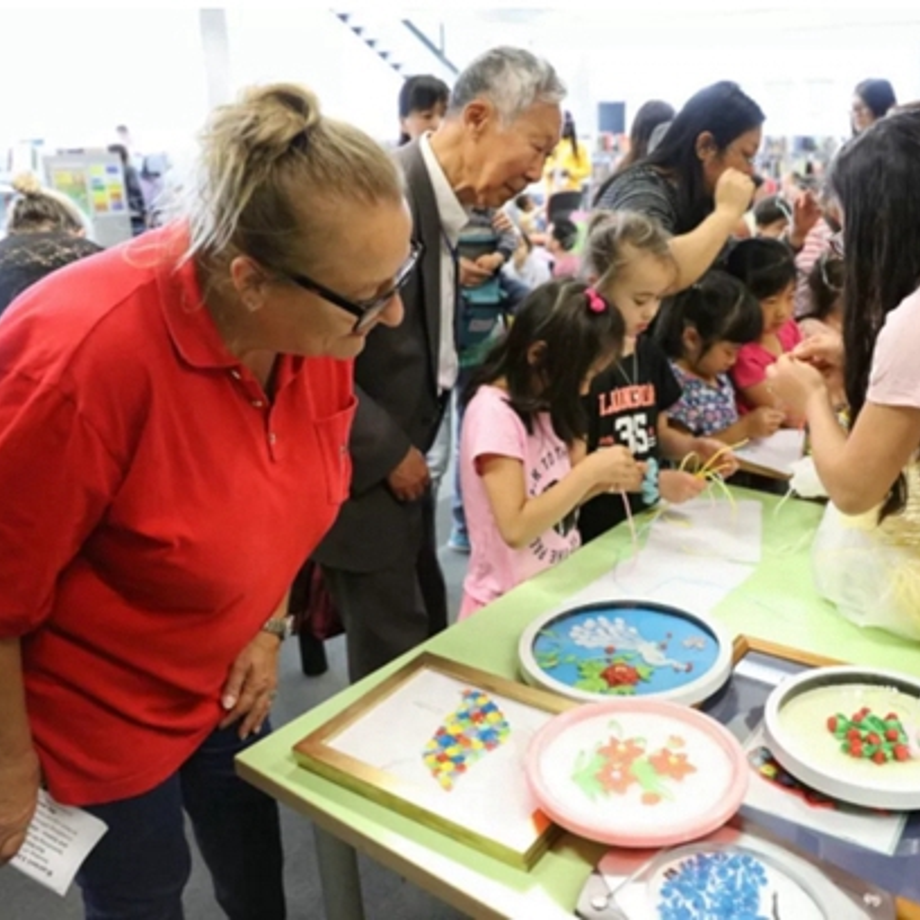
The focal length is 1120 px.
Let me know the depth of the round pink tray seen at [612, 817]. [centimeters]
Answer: 141.9 centimeters.
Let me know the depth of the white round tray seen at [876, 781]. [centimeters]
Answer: 148.8 centimeters.
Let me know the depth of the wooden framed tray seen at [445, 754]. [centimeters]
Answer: 155.3 centimeters.
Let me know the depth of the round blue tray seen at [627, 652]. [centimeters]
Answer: 183.5 centimeters.
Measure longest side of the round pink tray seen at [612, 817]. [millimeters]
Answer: 282 millimeters.
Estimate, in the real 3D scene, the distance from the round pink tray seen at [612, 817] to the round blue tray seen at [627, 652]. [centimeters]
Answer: 44.1 centimeters.
